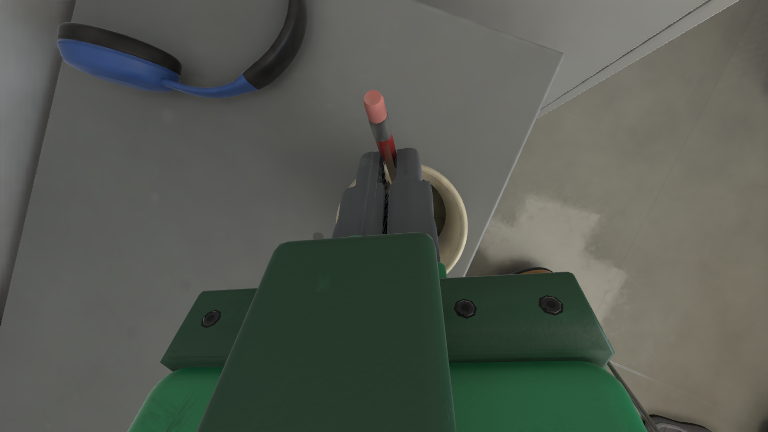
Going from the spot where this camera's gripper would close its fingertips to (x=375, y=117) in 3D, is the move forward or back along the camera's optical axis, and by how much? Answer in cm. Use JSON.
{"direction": "back", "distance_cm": 4.7}

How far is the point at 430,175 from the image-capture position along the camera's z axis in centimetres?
18.1

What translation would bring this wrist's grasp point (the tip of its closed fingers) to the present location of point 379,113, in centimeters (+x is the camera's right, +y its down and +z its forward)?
(-0.6, -1.4, -4.9)

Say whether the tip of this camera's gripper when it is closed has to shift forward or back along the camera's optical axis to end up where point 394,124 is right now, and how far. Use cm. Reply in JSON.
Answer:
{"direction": "forward", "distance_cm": 11.6}

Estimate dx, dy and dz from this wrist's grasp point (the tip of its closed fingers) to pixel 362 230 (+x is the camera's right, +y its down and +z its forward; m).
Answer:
(-0.012, 0.027, -0.051)

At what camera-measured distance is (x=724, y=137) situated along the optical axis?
1072 millimetres

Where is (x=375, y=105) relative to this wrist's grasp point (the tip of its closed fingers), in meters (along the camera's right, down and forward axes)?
(-0.007, -0.016, -0.053)

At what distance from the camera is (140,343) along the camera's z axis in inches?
12.84

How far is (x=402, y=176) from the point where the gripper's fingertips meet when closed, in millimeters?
29

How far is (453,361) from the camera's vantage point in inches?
2.40

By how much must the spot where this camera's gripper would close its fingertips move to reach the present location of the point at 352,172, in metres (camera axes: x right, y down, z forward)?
(-0.033, -0.018, 0.125)

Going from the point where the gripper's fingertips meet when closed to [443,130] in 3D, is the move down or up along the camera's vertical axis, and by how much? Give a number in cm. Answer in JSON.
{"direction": "up", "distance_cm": 5.3}

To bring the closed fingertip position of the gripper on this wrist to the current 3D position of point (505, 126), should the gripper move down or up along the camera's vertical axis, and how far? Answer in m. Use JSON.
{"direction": "up", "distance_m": 0.055}

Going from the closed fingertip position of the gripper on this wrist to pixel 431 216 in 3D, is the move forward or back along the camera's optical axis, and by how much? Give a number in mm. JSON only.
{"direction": "back", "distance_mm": 50}

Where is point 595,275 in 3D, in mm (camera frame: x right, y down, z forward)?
(808, 227, 1167)

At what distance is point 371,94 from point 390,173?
5.7cm

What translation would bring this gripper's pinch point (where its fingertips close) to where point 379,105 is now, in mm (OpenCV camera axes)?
(-6, -16, -52)

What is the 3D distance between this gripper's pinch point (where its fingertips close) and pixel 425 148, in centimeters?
12.5
